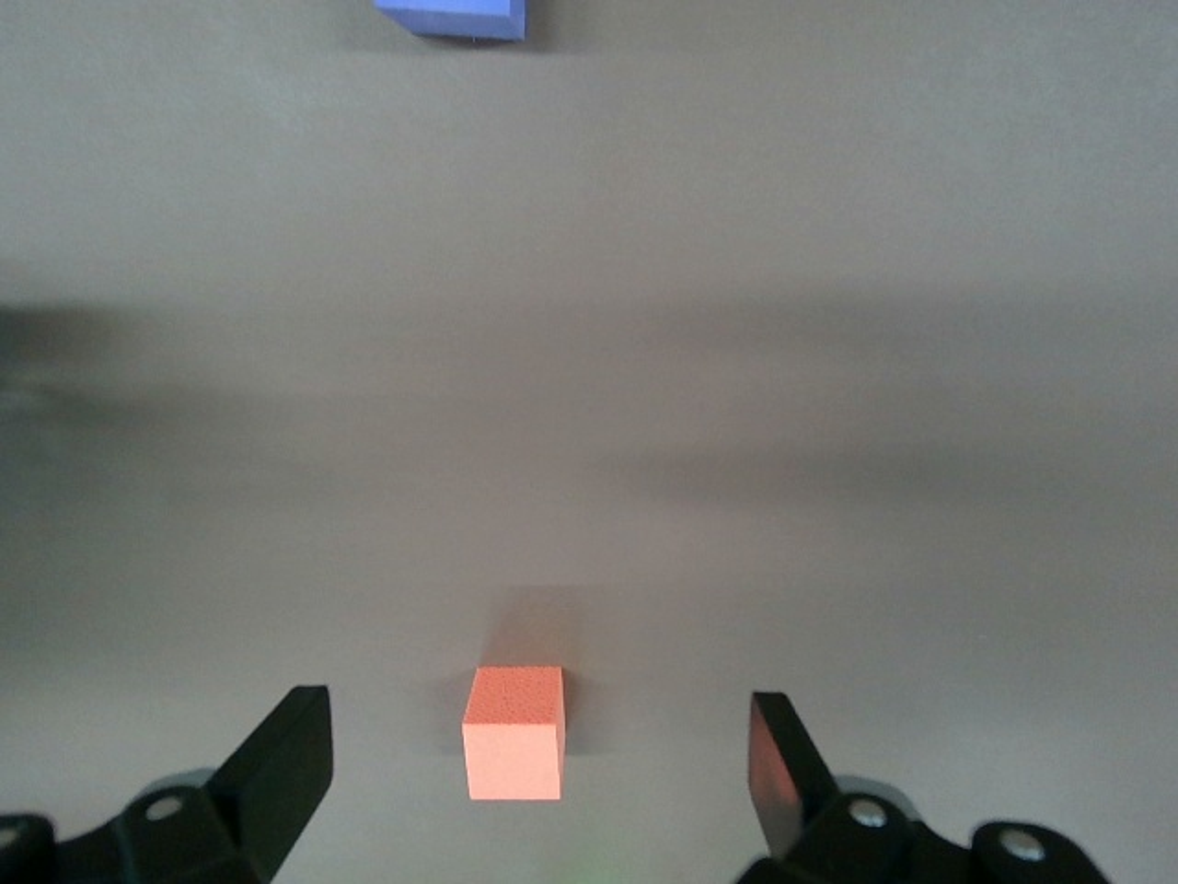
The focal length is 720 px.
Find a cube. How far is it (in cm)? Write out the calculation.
Position in the image: (512, 722)
Edges: (513, 667), (513, 800)
Size in the image = 800 - 667 = 133 px
Real size ≈ 8.5 cm
Distance = focal length × real size / size in the image = 720 × 8.5 / 133 = 46.0 cm
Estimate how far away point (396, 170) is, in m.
0.384
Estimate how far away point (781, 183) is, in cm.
38.5
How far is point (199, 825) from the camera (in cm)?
10.4
